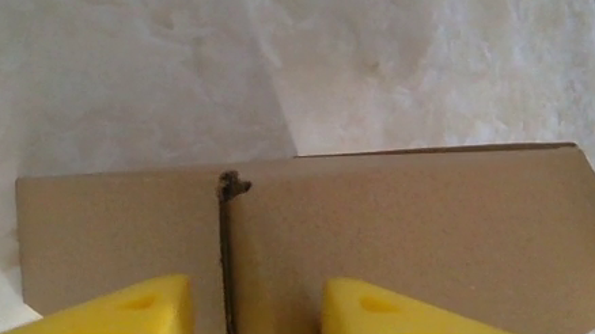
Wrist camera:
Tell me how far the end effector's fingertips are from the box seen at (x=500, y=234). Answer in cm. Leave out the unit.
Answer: 7.4
